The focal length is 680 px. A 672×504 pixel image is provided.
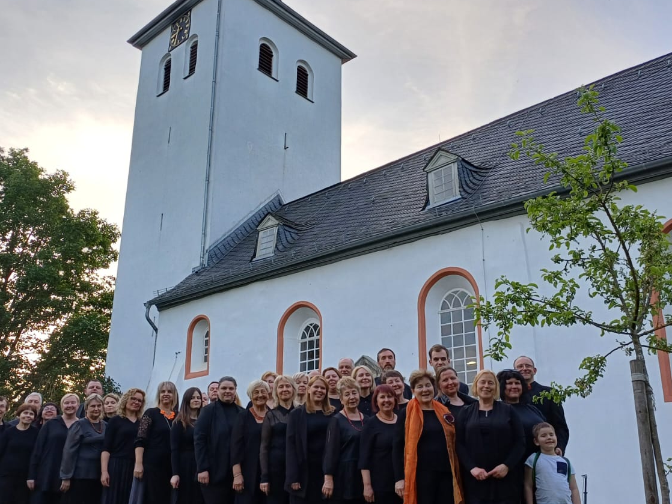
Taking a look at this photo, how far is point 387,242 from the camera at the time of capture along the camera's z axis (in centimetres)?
1365

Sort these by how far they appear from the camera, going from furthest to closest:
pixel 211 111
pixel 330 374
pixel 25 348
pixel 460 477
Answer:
pixel 25 348, pixel 211 111, pixel 330 374, pixel 460 477

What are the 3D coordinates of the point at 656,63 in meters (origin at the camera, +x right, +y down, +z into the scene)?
(6.65, -3.92, 14.38)

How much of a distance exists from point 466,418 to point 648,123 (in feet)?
29.6

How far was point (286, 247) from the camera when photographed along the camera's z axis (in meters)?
17.0

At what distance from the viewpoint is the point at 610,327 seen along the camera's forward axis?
14.9 feet

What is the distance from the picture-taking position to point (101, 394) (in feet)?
25.5

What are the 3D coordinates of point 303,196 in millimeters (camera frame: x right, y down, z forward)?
(-1064, -1801, 22061)

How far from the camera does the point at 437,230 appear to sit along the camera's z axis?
12833mm

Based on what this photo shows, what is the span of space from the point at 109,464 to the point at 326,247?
28.6 ft

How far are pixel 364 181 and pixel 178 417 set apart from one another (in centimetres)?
1232

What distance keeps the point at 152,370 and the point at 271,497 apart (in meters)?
13.8

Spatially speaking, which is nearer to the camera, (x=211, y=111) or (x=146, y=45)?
(x=211, y=111)

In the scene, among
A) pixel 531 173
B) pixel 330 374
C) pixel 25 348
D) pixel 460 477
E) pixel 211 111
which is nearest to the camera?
pixel 460 477

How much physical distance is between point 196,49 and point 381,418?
2030 cm

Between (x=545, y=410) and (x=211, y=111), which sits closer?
(x=545, y=410)

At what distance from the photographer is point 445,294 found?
1282cm

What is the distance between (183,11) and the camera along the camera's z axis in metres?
24.8

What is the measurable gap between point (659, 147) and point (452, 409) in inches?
294

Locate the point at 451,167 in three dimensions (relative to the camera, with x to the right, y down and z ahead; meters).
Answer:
(2.37, -1.73, 14.05)

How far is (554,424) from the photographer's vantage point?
19.6ft

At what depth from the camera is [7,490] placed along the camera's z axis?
23.2 feet

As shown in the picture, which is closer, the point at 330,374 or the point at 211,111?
the point at 330,374
